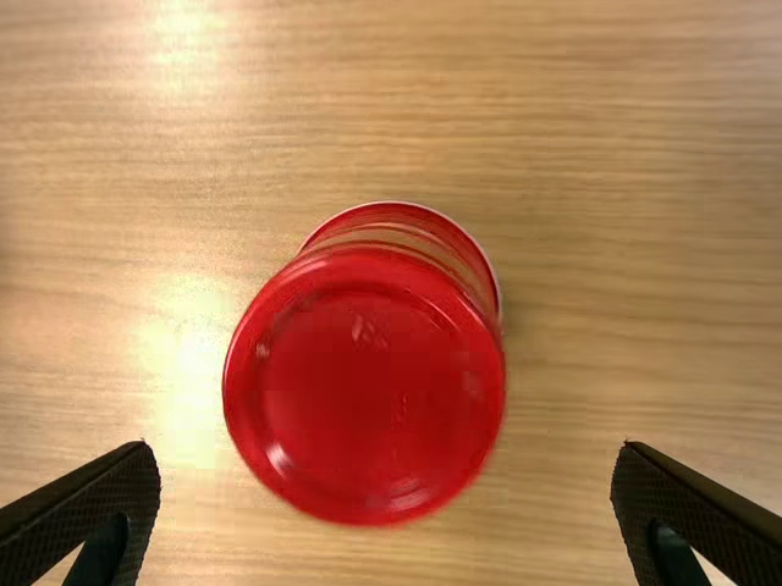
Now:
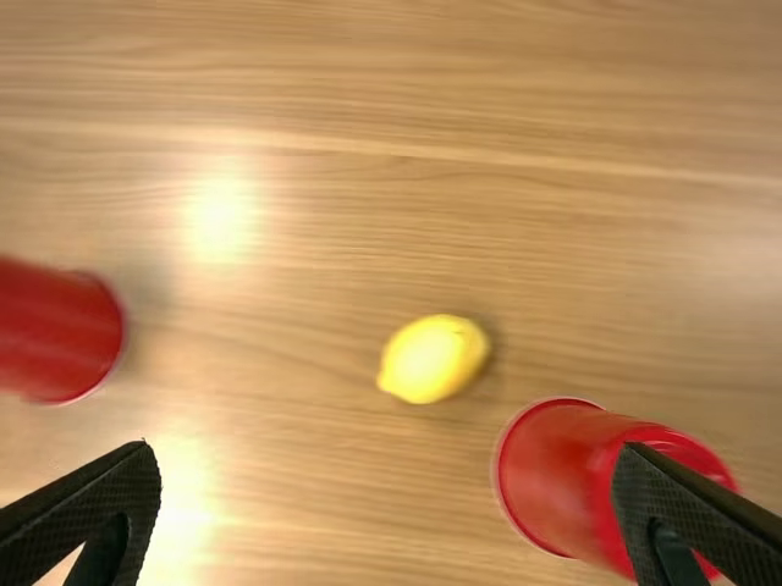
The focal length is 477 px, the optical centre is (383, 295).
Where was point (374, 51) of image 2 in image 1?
out of view
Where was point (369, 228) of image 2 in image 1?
[285, 101]
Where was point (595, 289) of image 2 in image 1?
[659, 180]
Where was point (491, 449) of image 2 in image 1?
hidden
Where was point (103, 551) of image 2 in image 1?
on the gripper
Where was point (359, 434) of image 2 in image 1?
hidden
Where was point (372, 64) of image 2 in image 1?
out of view
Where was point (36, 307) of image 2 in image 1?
out of view
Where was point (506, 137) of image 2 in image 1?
out of view
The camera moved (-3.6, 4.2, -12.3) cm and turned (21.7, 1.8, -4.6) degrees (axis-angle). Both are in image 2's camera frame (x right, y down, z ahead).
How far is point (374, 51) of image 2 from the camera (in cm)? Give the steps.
Match in image 1: out of view, so can't triangulate
Depth ≈ 38.4 cm
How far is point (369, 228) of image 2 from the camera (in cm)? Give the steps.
Match in image 1: (285, 101)
Lens distortion: small
Corrected for the turn = (285, 101) rotated by (-21.7, -1.8, 4.6) degrees = (285, 284)
Shift in x = 285 - 369 = -84 px
Pixels from centre = 285 - 383 = -98 px
Depth = (focal length · move right - pixels from centre · move ahead) / shift = (477 · (-3.6) - (-98) · (-12.3)) / (-84) = (-1717.2 - 1205.4) / (-84) = -2922.6 / (-84) = 34.8 cm
